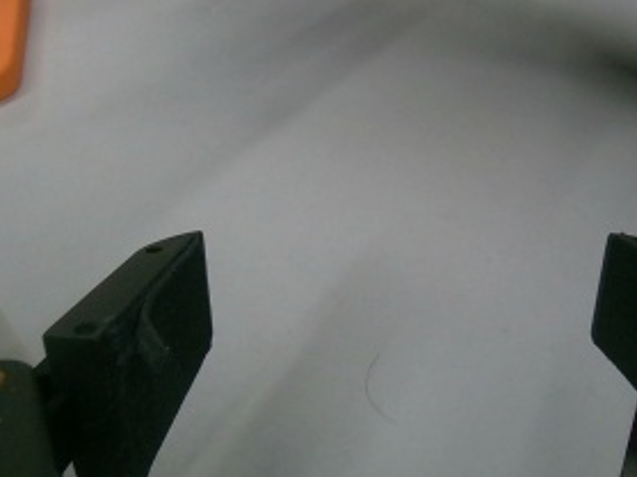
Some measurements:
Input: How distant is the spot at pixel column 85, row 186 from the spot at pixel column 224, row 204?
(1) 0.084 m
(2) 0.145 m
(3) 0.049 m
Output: 3
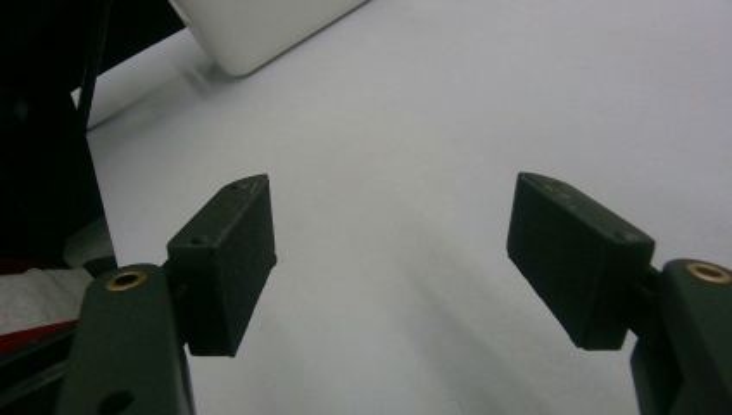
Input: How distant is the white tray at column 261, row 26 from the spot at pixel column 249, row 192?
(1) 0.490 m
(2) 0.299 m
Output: 2
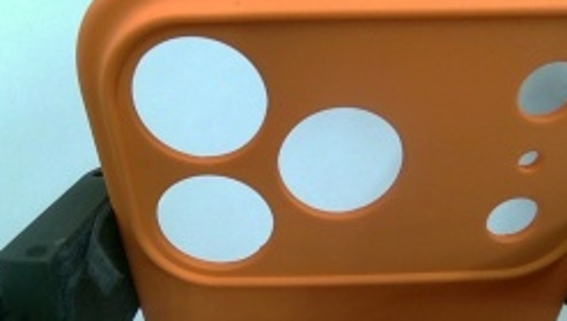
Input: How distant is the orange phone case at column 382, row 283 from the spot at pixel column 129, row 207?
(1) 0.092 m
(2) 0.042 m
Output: 2
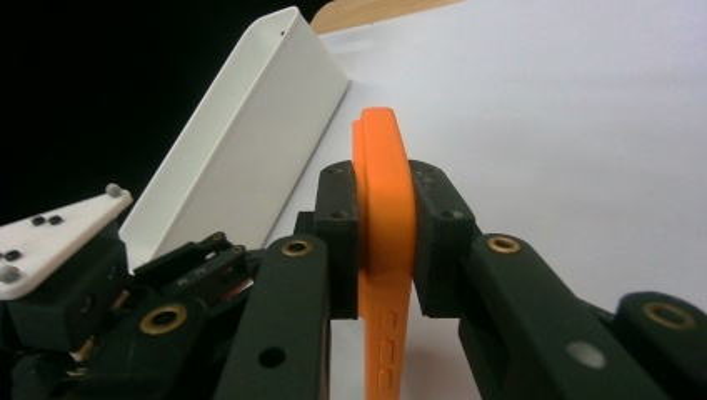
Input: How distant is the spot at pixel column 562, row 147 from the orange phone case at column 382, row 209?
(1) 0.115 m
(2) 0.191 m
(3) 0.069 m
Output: 2
